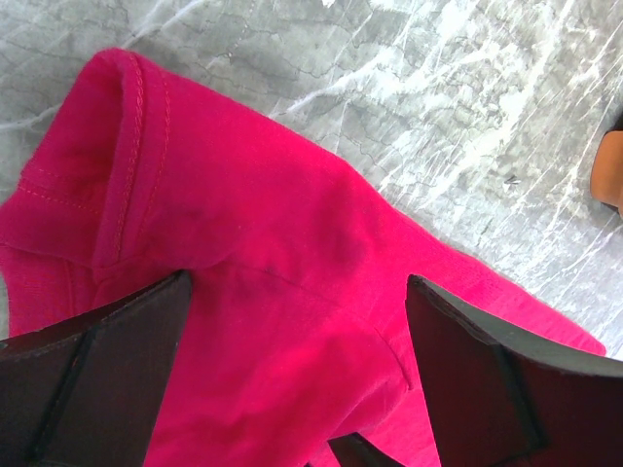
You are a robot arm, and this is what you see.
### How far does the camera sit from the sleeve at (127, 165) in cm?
11.7

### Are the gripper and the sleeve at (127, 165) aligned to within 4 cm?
No

